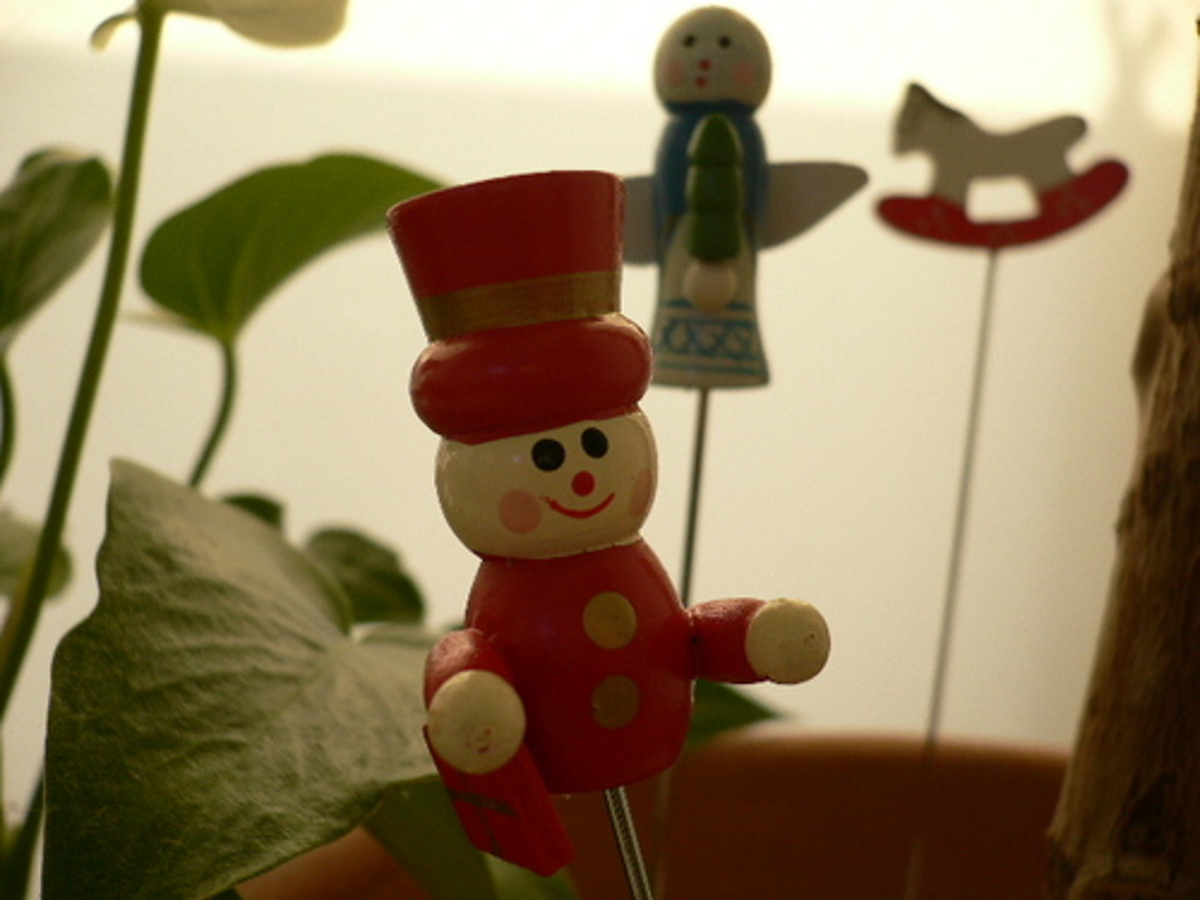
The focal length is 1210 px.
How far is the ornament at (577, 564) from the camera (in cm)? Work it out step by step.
Endpoints: (590, 169), (643, 899)
Actual size ≈ 11.5 cm
Size in the image = √((643 - 590)² + (899 - 169)²) = 732 px
Depth = focal length × actual size / size in the image = 1210 × 11.5 / 732 = 19.0 cm
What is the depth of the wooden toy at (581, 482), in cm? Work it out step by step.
Endpoints: (589, 172), (642, 899)
Actual size ≈ 11.5 cm
Size in the image = √((642 - 589)² + (899 - 172)²) = 729 px
Depth = focal length × actual size / size in the image = 1210 × 11.5 / 729 = 19.1 cm
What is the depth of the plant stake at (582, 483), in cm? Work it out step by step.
Endpoints: (591, 173), (641, 899)
Actual size ≈ 11.5 cm
Size in the image = √((641 - 591)² + (899 - 173)²) = 728 px
Depth = focal length × actual size / size in the image = 1210 × 11.5 / 728 = 19.1 cm
